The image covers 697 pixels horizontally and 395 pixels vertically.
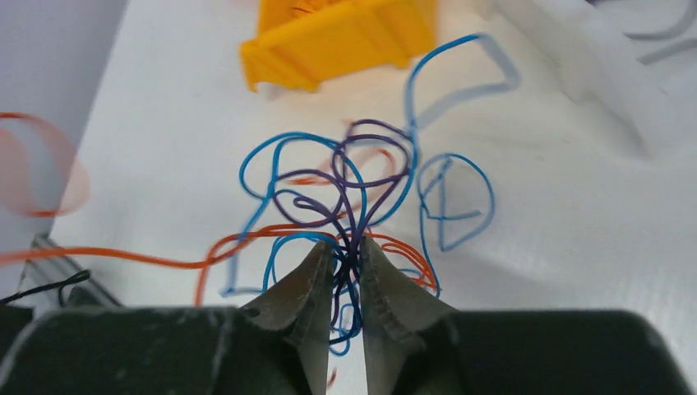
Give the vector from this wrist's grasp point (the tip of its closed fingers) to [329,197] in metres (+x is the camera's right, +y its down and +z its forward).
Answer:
(-0.015, -0.020, 0.148)

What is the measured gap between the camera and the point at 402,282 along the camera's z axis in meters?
0.09

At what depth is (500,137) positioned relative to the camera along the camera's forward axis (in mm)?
233

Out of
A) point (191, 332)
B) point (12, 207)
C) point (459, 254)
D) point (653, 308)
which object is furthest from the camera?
point (12, 207)

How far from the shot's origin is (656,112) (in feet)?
0.51

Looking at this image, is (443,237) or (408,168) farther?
(408,168)

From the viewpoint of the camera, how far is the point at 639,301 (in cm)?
18.0

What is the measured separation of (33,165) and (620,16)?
0.80m

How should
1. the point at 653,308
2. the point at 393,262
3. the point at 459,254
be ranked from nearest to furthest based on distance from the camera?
the point at 653,308, the point at 459,254, the point at 393,262

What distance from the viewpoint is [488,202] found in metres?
0.23

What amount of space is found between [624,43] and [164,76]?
1.674ft

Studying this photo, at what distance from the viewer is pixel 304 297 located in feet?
0.27

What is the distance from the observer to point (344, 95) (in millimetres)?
309

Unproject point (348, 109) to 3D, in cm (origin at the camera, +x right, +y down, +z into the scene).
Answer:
(0.0, -7.8, 30.4)

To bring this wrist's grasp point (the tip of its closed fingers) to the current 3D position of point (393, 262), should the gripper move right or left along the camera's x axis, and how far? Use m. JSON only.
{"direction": "right", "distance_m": 0.033}

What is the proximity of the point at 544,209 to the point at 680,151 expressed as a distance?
0.229 ft

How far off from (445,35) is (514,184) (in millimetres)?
128

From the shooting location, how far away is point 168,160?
43.9 cm

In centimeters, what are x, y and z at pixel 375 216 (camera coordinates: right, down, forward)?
(2.0, 1.2, 27.1)

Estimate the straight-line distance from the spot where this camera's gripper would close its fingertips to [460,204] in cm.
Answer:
11.8

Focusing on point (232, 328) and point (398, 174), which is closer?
point (232, 328)

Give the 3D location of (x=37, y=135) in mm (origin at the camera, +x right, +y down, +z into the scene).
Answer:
(-521, -109, 587)

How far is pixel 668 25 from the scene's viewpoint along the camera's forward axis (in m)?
0.20

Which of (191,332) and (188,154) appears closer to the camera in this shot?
(191,332)

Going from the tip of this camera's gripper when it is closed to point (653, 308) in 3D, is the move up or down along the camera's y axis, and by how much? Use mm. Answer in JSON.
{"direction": "down", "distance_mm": 36}

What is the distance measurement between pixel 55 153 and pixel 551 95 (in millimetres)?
749

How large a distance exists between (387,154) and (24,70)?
0.63 meters
